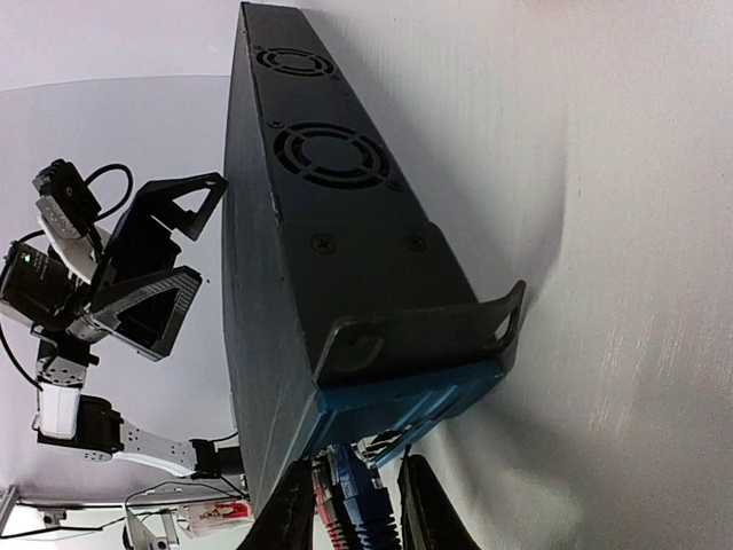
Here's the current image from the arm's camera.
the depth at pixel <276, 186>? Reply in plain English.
0.101 m from the camera.
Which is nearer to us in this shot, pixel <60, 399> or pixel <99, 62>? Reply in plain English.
Going with pixel <60, 399>.
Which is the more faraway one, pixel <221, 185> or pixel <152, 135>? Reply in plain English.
pixel <152, 135>
